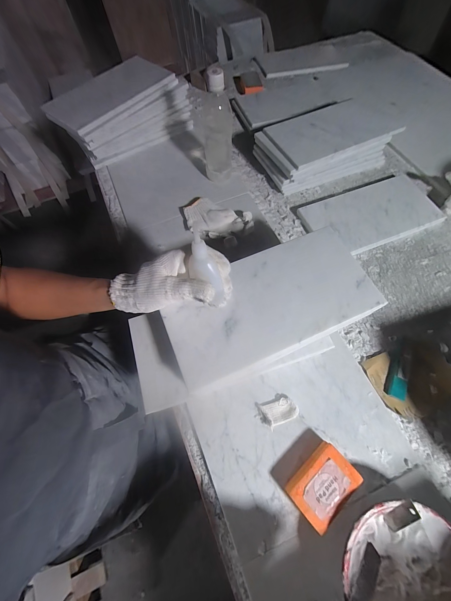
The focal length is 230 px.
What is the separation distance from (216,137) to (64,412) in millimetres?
555

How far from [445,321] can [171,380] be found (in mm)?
531

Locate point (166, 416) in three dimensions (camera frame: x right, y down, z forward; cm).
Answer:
(-11.8, 23.5, 46.4)

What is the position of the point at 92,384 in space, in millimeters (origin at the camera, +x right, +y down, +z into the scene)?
(-211, 134, 367)

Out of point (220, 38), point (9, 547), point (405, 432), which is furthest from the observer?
point (220, 38)

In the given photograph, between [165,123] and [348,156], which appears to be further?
[165,123]

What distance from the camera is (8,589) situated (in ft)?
0.537

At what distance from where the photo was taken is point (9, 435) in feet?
0.584

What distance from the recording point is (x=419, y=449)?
369 mm

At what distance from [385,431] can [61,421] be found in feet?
1.493

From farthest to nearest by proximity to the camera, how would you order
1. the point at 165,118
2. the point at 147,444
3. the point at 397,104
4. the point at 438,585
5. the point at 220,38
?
the point at 220,38 > the point at 397,104 > the point at 165,118 > the point at 147,444 > the point at 438,585

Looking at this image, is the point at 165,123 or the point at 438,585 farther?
the point at 165,123

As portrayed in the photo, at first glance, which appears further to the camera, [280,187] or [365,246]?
[280,187]

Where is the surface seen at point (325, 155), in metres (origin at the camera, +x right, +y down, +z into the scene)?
(0.225, -0.328, 0.520)

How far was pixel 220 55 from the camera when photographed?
1.381 meters

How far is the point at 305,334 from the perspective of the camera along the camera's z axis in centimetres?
31.3

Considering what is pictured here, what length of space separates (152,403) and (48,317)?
20.2 cm

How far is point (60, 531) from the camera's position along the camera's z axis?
0.734 ft

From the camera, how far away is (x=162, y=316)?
32.5 centimetres

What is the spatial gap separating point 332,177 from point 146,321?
0.593 metres

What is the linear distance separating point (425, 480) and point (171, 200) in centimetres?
72.0

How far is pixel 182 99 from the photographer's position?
2.089 feet

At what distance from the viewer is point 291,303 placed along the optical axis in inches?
13.10
